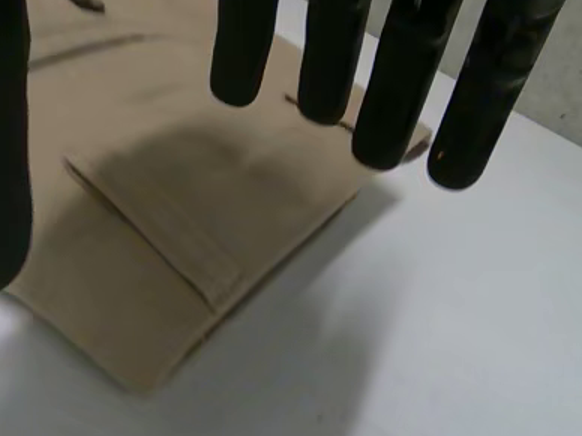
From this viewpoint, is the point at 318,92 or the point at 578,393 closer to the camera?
the point at 318,92

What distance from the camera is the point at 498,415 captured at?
210 millimetres

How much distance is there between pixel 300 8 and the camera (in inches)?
24.87

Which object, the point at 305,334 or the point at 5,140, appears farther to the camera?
the point at 305,334

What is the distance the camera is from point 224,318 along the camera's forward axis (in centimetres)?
18.5

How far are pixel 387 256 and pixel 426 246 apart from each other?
3.3cm

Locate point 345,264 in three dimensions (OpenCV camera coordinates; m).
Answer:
(0.022, 0.019, 0.243)

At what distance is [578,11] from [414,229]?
1.408 ft

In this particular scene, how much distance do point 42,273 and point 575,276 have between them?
28.6 centimetres

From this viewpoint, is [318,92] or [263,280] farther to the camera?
[263,280]

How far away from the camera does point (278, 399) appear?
0.556 ft

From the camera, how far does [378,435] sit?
17.6cm

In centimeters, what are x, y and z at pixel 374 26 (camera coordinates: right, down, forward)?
(9.0, -21.0, 66.6)

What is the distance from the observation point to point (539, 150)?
54.3cm

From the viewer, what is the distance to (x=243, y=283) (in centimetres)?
20.0

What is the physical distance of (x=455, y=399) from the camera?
0.674 ft

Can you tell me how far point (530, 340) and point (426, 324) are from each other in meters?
0.057

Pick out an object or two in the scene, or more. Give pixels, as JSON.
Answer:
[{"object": "waistband", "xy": [287, 229]}]
